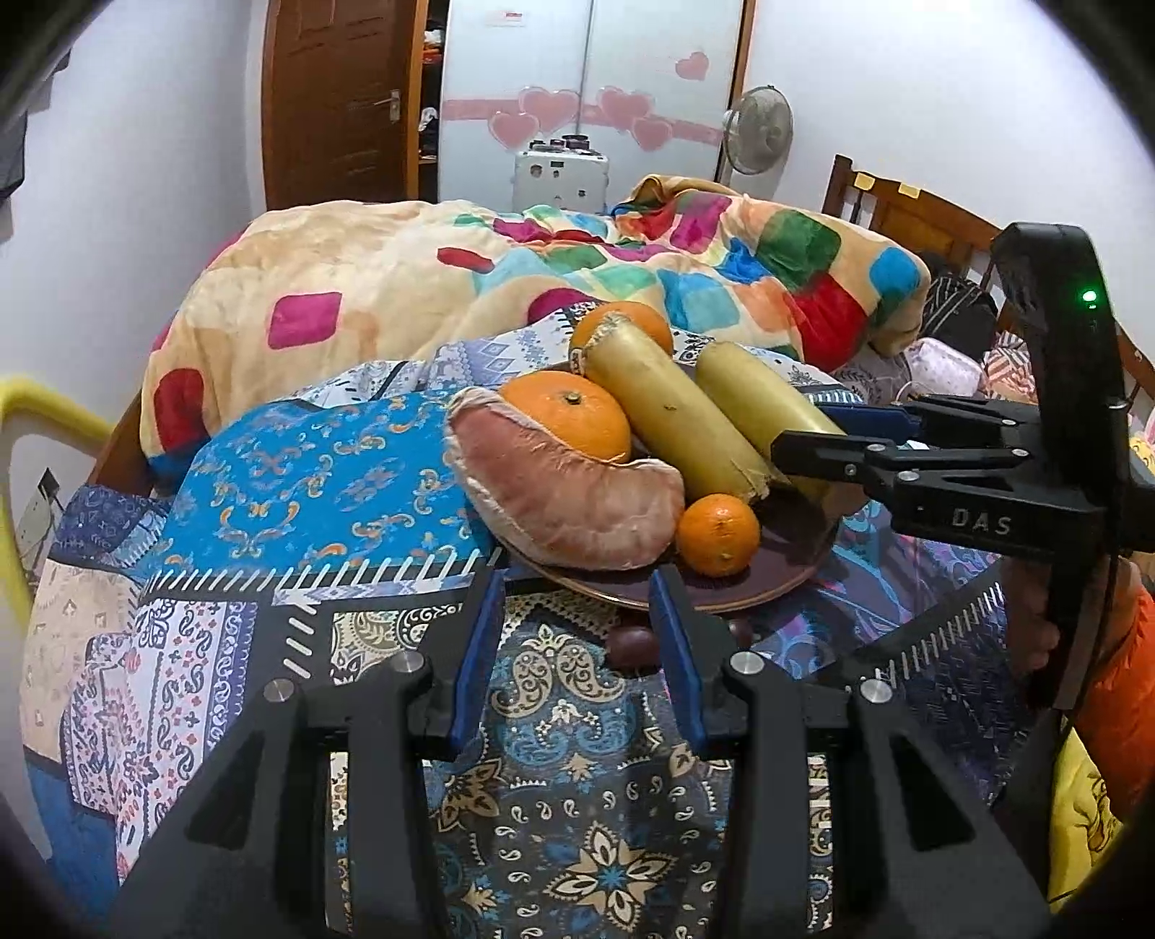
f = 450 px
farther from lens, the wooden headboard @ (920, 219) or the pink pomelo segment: The wooden headboard
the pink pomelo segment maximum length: 90 millimeters
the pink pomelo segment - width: 42 millimeters
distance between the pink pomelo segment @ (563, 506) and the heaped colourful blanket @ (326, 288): 485 millimeters
